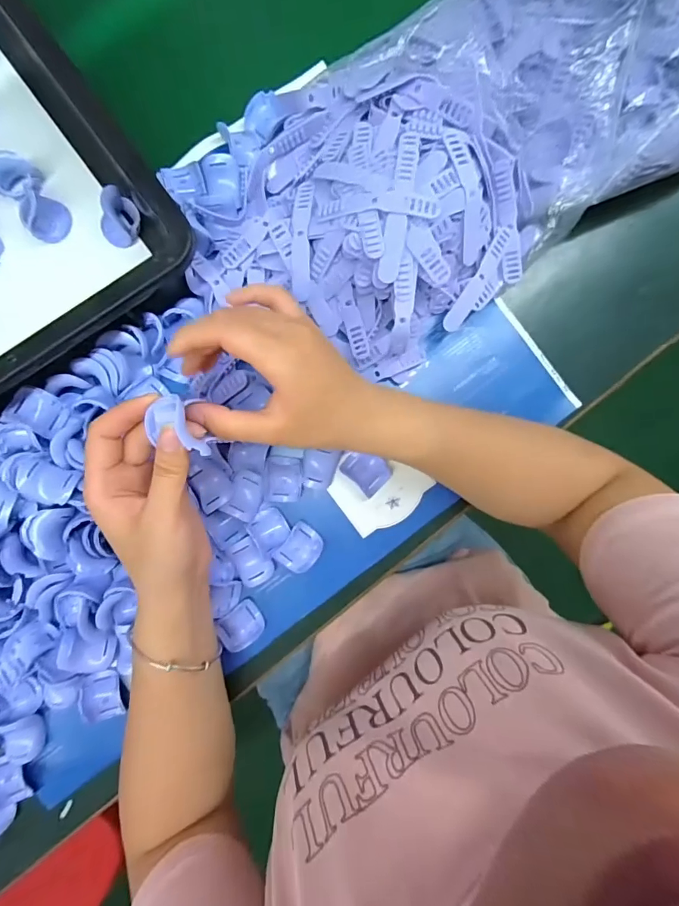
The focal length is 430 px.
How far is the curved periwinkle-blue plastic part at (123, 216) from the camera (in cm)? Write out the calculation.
Endpoints: (116, 186), (118, 247)
Actual size ≈ 4.9 cm
Apparent size = sqrt((118 - 116)^2 + (247 - 186)^2) = 61 px
Distance from the camera = focal length * actual size / apparent size = 430 * 4.9 / 61 = 34.5 cm
